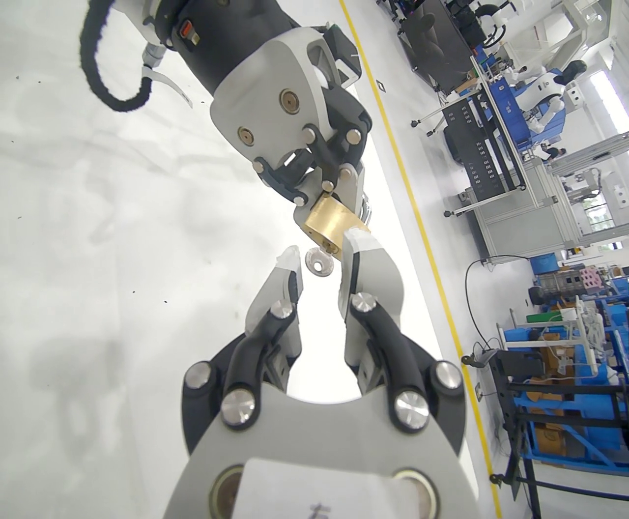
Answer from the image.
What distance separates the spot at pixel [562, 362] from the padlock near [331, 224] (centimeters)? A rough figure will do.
~317 cm
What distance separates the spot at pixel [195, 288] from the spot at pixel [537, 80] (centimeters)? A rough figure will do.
~371 cm
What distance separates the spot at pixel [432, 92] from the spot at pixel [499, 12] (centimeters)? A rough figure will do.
~129 cm
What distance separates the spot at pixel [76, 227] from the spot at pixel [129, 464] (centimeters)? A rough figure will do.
~20 cm
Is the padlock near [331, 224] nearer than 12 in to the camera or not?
yes
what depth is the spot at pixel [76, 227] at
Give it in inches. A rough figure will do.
7 in, roughly.
